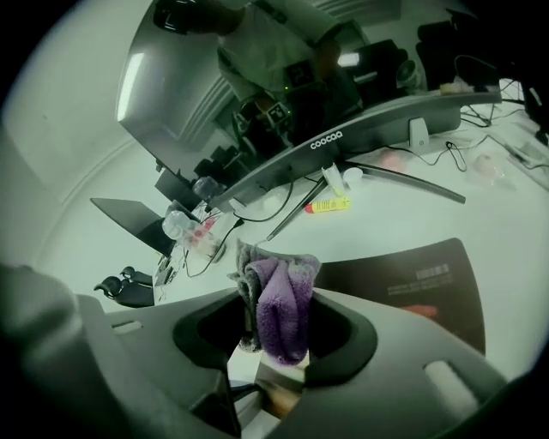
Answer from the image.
[INFO] distance camera to pixel x=292, y=232: 24.1 centimetres.
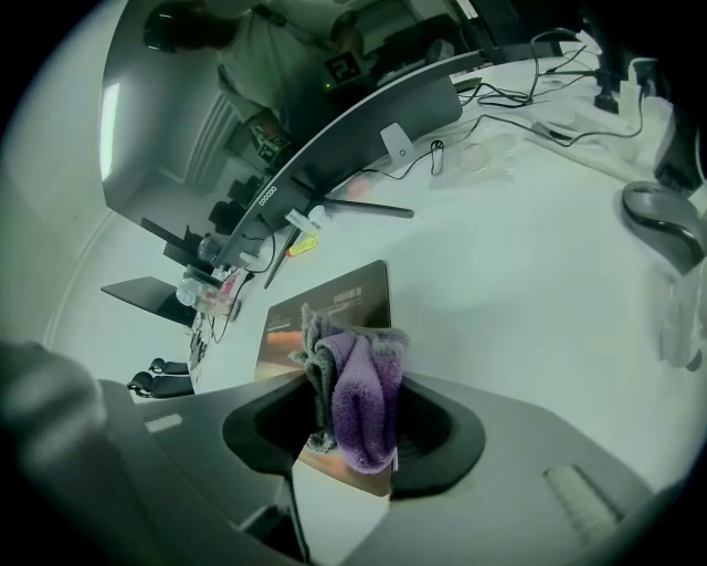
[INFO] distance camera to pixel x=408, y=168: 21.1 centimetres.
